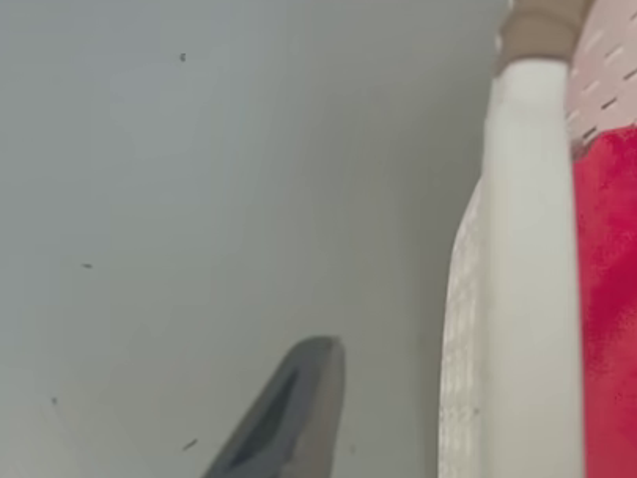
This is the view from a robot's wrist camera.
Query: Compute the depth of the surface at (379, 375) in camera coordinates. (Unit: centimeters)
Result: Somewhere near 26.9 centimeters.
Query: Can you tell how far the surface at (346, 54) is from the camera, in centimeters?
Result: Around 28.5 centimeters.
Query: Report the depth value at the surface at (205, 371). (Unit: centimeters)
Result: 27.6 centimeters, roughly.
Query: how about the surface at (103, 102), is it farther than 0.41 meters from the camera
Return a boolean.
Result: false
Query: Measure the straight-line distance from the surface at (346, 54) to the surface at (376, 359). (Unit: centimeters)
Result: 11.1 centimeters or so.
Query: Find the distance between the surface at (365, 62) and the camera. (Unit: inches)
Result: Its depth is about 11.2 inches.
